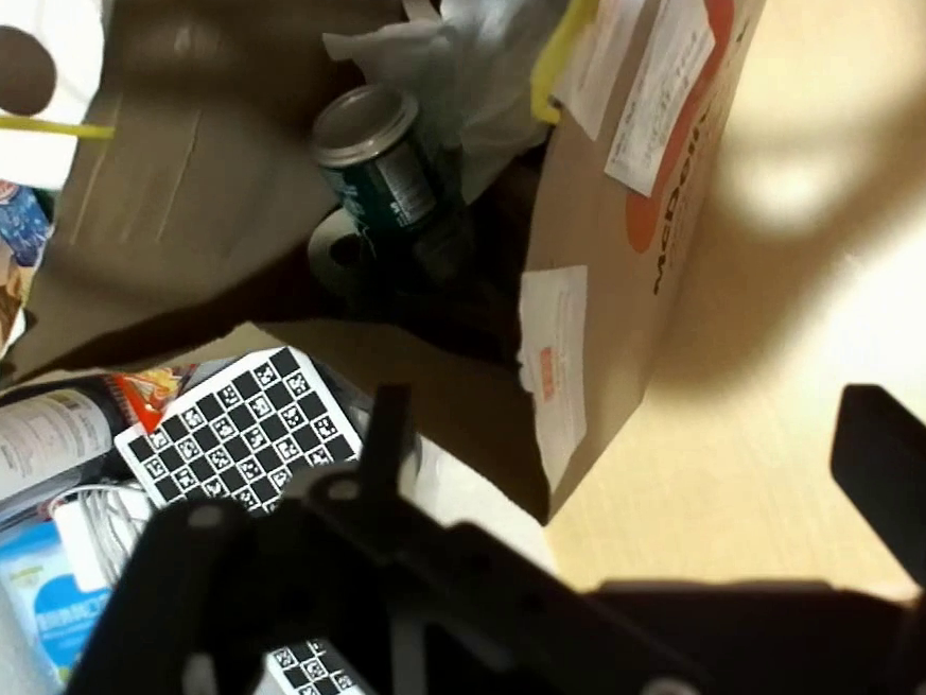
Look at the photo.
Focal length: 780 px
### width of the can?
The can measures 4.9 cm across.

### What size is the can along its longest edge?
The overall length of the can works out to 10.2 cm.

